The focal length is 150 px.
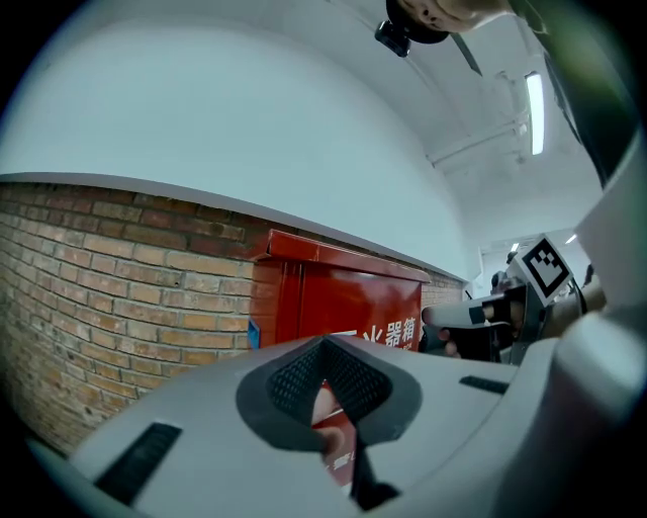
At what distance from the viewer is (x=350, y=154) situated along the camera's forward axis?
0.619 m

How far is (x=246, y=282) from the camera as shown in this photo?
459 mm

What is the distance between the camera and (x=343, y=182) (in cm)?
56.7

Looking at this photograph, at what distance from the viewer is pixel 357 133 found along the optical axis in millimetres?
681

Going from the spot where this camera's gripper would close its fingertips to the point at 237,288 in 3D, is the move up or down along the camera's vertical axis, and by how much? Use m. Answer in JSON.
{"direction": "down", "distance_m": 0.040}

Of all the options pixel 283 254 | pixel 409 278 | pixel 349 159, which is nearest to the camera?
pixel 283 254

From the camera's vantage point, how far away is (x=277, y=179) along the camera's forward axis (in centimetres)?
41.9

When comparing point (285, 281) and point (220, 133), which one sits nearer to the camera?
point (285, 281)

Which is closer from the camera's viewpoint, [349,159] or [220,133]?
[220,133]

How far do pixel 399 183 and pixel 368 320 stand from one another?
37.67 inches

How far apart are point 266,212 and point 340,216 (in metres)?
0.256

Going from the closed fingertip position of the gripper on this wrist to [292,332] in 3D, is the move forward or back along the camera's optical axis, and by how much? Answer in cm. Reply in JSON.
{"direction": "forward", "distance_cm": 3.1}

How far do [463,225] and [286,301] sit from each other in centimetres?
340.4

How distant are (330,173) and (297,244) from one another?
0.504 m

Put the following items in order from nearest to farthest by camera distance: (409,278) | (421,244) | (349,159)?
1. (409,278)
2. (349,159)
3. (421,244)

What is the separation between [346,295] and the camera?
18.0cm

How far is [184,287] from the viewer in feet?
1.166

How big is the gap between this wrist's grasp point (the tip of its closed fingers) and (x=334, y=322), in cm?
6.0

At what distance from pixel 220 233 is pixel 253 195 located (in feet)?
0.563

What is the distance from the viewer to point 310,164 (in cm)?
49.2

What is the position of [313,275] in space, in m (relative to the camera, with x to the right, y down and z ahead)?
(-0.010, 0.017, 0.159)

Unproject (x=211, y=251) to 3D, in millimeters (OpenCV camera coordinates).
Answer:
(-344, -24, 411)

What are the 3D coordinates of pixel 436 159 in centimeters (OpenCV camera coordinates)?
(138.2, -122.3, 140.9)

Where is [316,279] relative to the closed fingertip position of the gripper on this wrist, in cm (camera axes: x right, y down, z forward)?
(-1.4, -3.2, 5.0)

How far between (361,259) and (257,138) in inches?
20.03

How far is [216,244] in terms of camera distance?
42.1 cm

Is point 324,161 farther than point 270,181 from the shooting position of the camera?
Yes
